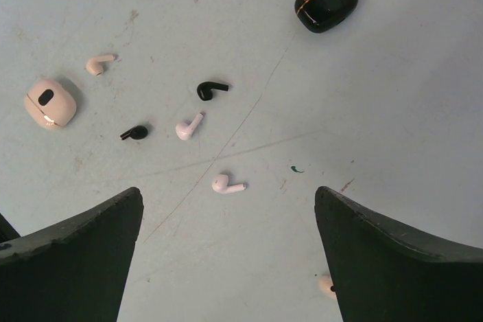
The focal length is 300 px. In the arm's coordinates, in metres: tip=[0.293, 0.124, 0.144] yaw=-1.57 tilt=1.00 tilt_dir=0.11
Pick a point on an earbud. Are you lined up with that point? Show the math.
Earbud: at (220, 186)
Going straight down, the gripper lands at: (252, 191)
Error right in the image: about -0.029 m
Error up in the image: about 0.004 m
Image right, in the arm's axes = (cos(yaw), sin(yaw)) = (cos(-1.57), sin(-1.57)) = (0.001, -1.000)
Image up, in the arm's axes = (-sin(yaw), cos(yaw)) = (1.000, 0.001)
Move = error right * image right + error up * image up = -0.029 * (0.001, -1.000) + 0.004 * (1.000, 0.001) = (0.004, 0.029) m
New position = tip + move = (0.293, 0.124) + (0.004, 0.029) = (0.297, 0.153) m
Length of the move = sqrt(0.004^2 + 0.029^2) = 0.029 m
Lined up (within 0.02 m)? 0.029 >= 0.02, so no
